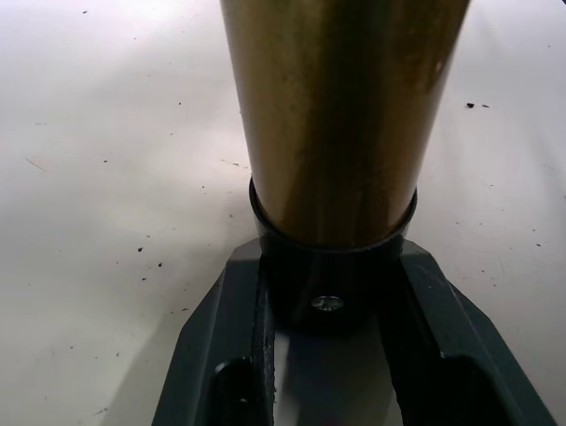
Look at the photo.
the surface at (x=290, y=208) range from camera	6cm.
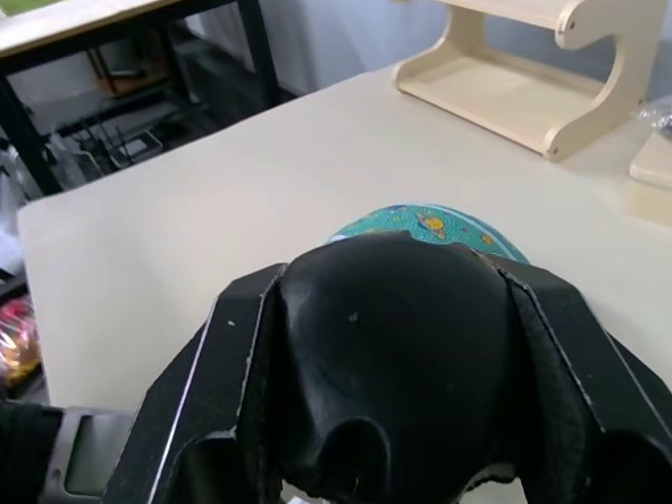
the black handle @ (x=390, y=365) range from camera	7cm.
